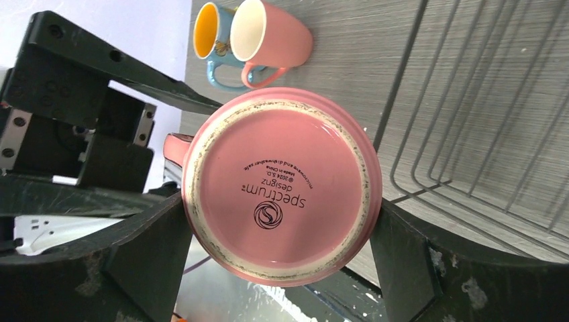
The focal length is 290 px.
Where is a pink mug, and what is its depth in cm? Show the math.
Position in the image: (271, 40)
Endpoints: (234, 55), (296, 18)
Apparent size = √((296 − 234)² + (55 − 18)²) = 72 px
True size ≈ 10.1 cm
Distance = focal length × true size ÷ apparent size = 290 × 10.1 ÷ 72 = 40.7 cm
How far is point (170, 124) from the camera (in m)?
0.858
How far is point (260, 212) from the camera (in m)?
0.120
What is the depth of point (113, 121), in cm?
22.2
